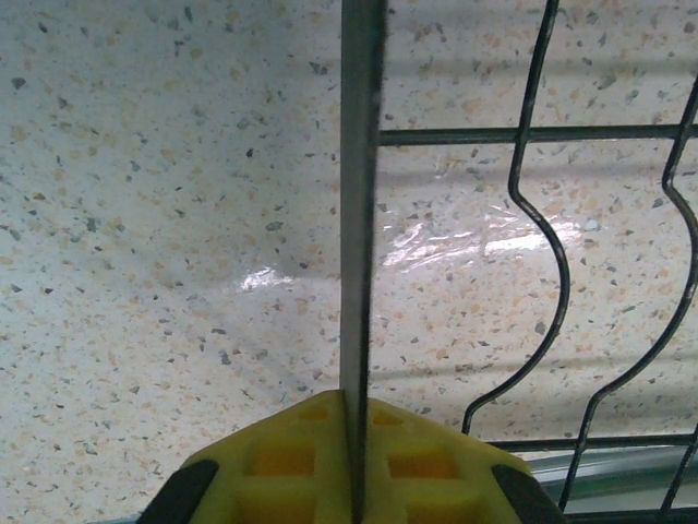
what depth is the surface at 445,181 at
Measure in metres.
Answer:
0.112m
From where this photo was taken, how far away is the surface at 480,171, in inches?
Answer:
4.4in
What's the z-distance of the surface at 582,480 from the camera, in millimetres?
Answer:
179mm
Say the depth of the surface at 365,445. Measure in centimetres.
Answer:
6.5cm
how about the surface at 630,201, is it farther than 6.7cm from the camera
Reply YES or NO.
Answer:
YES
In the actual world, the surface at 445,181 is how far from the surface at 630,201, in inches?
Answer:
2.1in
